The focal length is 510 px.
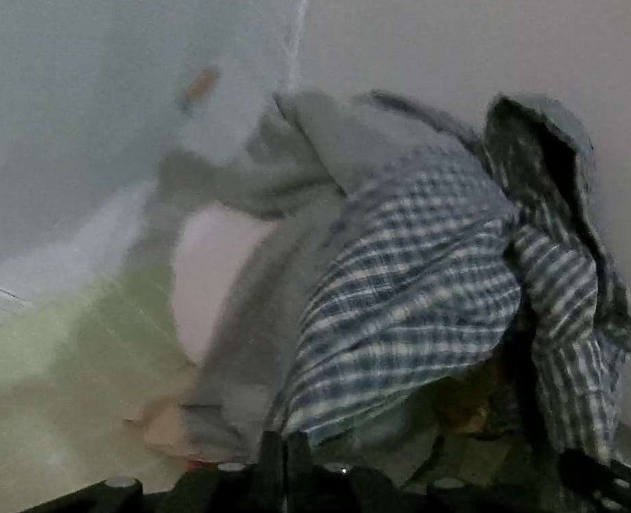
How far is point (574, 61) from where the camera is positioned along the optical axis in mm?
371

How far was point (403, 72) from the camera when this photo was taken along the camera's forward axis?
46.1 centimetres

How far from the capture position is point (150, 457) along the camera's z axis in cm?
34.2

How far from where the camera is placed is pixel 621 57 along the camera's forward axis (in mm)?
346

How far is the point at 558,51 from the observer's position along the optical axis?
1.232ft

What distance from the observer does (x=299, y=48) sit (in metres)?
0.511

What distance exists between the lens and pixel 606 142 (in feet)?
1.246
